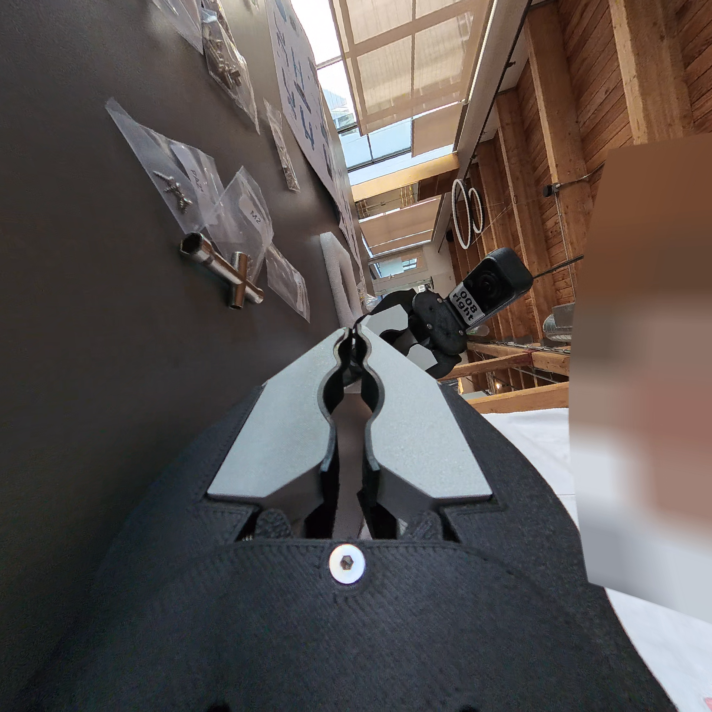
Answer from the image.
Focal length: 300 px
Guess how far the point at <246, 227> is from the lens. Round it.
Its depth is about 16 centimeters.
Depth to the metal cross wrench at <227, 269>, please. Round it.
That's 12 centimeters.
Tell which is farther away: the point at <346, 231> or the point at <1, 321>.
The more distant is the point at <346, 231>.
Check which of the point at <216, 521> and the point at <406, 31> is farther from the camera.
the point at <406, 31>
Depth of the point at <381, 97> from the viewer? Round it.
That's 422 centimeters.
